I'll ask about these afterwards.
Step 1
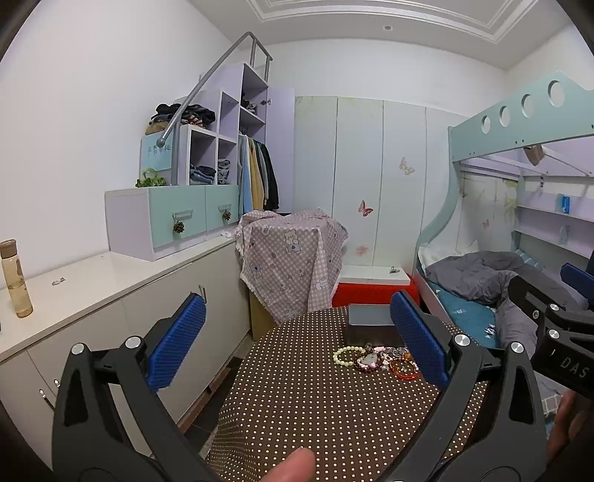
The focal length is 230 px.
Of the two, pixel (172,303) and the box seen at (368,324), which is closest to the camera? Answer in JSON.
{"result": "box seen at (368,324)"}
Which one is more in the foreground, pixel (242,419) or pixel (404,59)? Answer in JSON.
{"result": "pixel (242,419)"}
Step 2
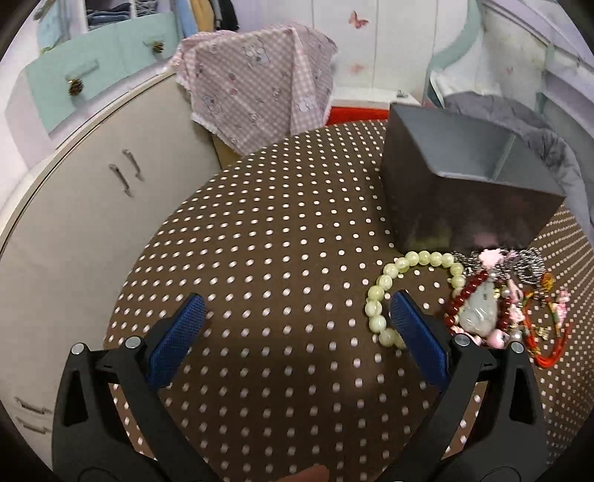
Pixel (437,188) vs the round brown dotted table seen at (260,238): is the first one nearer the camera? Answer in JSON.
{"result": true}
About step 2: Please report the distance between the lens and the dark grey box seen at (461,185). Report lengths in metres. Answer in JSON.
{"result_m": 0.092}
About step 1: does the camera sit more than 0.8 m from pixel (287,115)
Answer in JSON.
{"result": true}
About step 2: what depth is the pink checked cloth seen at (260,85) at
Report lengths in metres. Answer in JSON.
{"result_m": 0.725}
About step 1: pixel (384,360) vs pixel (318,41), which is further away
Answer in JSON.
{"result": "pixel (318,41)"}
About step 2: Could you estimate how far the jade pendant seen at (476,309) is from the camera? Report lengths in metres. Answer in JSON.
{"result_m": 0.103}
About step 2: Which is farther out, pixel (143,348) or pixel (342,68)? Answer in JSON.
{"result": "pixel (342,68)"}
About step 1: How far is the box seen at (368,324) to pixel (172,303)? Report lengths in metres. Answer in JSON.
{"result_m": 0.692}
